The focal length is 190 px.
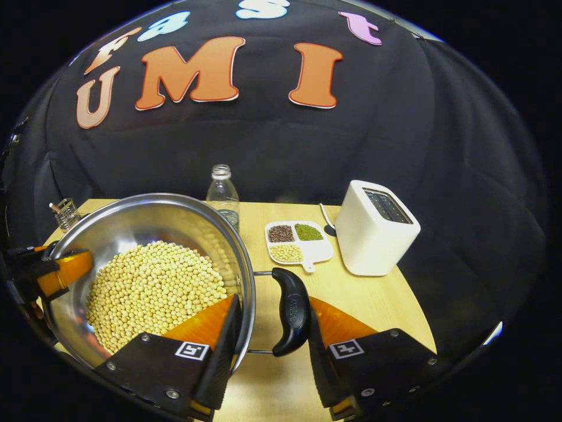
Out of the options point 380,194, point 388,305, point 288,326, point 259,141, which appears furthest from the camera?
point 259,141

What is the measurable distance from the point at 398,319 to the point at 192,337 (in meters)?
0.385

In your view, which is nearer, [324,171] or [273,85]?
[273,85]

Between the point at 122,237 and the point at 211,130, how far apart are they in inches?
18.82

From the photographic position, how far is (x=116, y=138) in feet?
1.403

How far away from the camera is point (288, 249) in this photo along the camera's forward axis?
0.420 meters

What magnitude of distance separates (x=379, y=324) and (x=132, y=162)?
2.970 ft

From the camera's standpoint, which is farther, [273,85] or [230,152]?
[230,152]

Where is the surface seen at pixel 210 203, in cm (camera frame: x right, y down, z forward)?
(-11.9, -1.6, 30.2)

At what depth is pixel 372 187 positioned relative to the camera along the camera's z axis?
1.477ft

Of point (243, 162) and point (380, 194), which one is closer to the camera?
point (380, 194)

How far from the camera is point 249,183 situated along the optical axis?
2.187ft

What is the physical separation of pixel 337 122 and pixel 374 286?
0.571 meters

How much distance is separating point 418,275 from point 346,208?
0.572 meters

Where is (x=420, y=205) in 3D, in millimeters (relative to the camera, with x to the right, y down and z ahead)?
(606, -31, 649)

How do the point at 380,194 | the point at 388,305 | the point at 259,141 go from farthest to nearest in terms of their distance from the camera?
the point at 259,141 → the point at 380,194 → the point at 388,305

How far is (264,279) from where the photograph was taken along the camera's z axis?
1.157 ft

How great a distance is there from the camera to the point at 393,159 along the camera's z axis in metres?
0.639

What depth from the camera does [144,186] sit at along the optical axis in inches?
23.26

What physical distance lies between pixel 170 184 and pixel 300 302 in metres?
0.686

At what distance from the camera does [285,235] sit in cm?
47.6

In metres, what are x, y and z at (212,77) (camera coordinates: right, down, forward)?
(-0.194, -0.461, 0.399)

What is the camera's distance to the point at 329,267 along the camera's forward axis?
1.300ft
